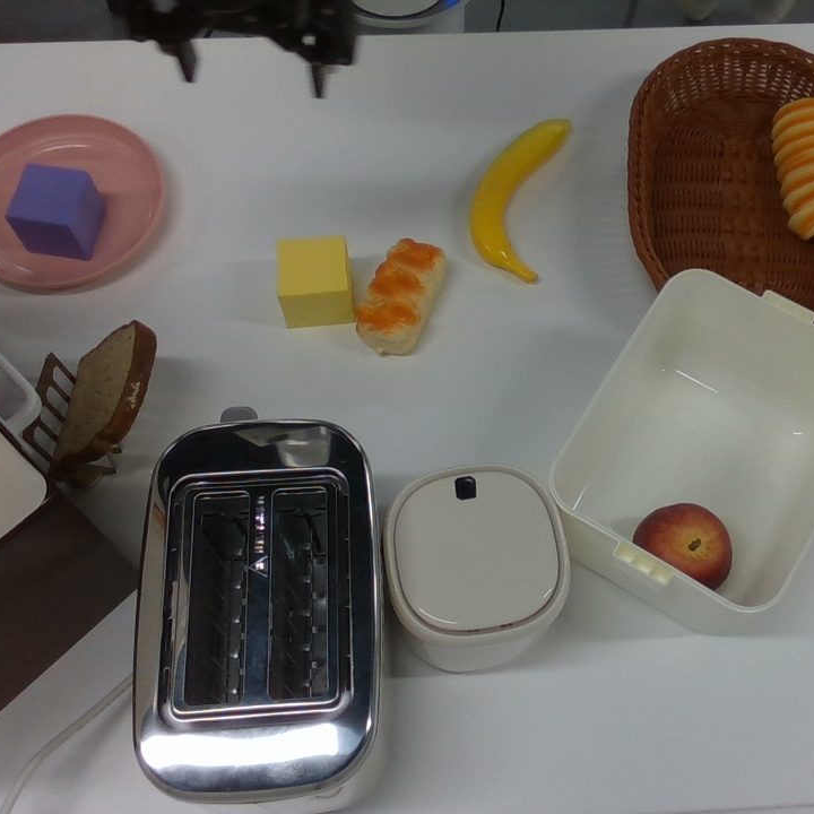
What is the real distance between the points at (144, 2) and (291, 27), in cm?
9.3
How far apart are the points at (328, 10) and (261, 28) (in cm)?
4.7
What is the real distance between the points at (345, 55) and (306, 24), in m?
0.032
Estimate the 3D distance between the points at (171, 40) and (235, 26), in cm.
5.1
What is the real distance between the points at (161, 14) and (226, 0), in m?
0.107
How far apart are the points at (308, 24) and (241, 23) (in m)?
0.044
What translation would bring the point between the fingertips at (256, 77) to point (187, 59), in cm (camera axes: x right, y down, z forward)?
-4.3, -0.5, -2.2
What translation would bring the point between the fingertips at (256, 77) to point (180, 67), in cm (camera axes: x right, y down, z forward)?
-4.8, 0.0, -2.1
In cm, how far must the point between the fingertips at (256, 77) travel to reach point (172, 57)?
5.8
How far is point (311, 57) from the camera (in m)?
0.667
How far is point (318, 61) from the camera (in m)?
0.671
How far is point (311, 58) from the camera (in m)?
0.668
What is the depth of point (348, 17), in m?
0.645
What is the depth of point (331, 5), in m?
0.617
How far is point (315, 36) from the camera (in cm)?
67.6
